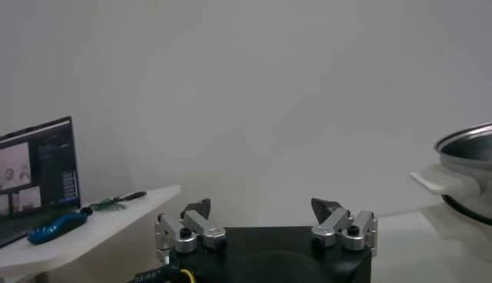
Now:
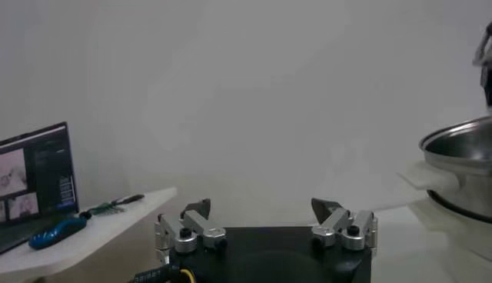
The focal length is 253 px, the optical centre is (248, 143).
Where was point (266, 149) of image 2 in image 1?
[271, 149]
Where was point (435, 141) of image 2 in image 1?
[452, 144]
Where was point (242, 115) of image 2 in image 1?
[248, 114]
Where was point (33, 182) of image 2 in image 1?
[36, 176]
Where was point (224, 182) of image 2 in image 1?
[228, 182]
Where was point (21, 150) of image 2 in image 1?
[25, 144]
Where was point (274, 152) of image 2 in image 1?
[280, 153]
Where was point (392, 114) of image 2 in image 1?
[403, 117]
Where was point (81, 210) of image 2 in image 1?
[82, 205]
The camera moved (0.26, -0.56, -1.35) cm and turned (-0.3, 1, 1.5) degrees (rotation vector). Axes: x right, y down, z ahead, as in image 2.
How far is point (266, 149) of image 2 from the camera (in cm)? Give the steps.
Match in image 1: (271, 149)
Lens distortion: small
Without the rotation = (271, 149) rotated by (0.3, -1, -1.5) degrees = (267, 147)
Parallax in y = 147 - 149 = -2 px, too small to triangulate
Depth by eye ≈ 71.7 cm
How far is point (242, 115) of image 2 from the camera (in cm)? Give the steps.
Match in image 1: (248, 114)
Lens distortion: small
Without the rotation = (248, 114) rotated by (0.3, -1, -1.5) degrees = (243, 113)
Parallax in y = 113 - 115 = -2 px, too small to triangulate
Depth by eye ≈ 71.6 cm
